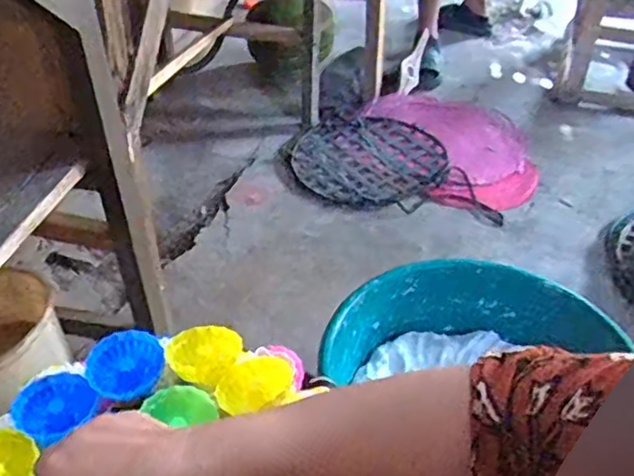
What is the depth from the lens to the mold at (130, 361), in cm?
54.9
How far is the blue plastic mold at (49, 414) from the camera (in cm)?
52.8
